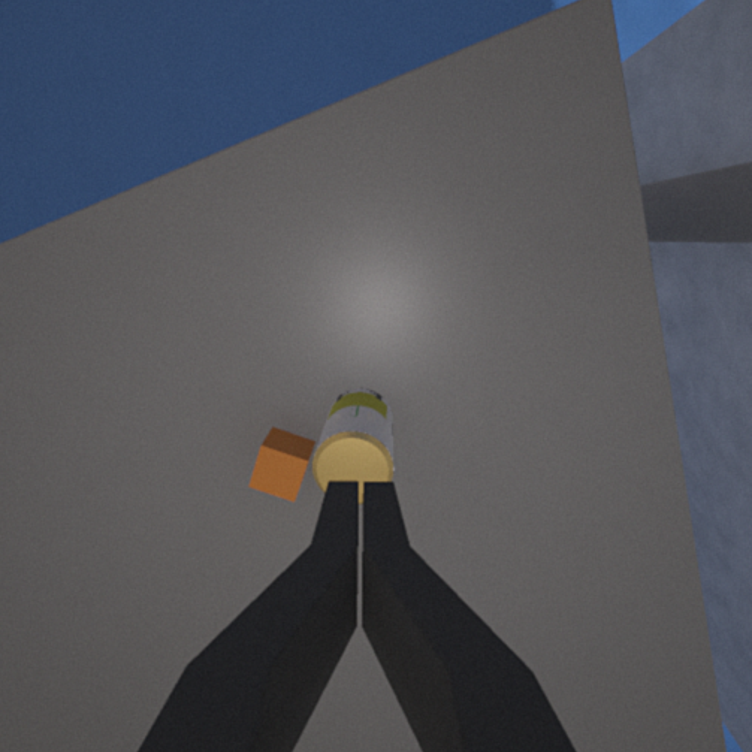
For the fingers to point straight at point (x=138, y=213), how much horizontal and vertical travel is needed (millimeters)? 210mm to the left and 80mm up in the gripper's own frame.
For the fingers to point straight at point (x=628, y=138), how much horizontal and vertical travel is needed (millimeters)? 223mm to the right and 138mm up in the gripper's own frame.
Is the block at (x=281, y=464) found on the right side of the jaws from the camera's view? Nope.
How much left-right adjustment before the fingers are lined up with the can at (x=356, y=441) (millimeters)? Probably 4mm to the left.
